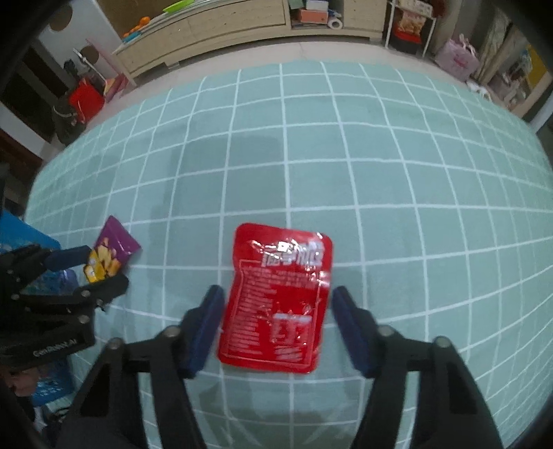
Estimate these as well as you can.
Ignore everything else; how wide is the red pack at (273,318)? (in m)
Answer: 0.055 m
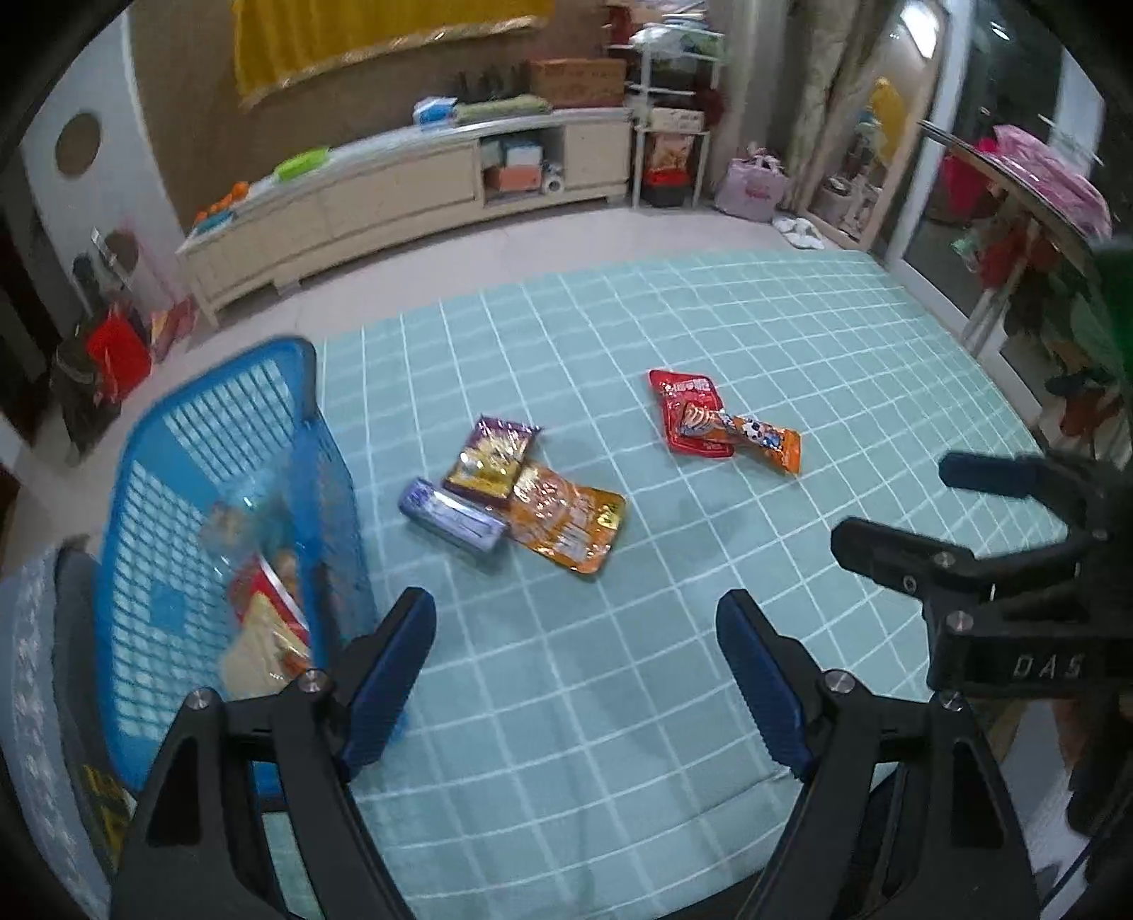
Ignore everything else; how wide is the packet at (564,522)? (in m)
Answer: 0.077 m
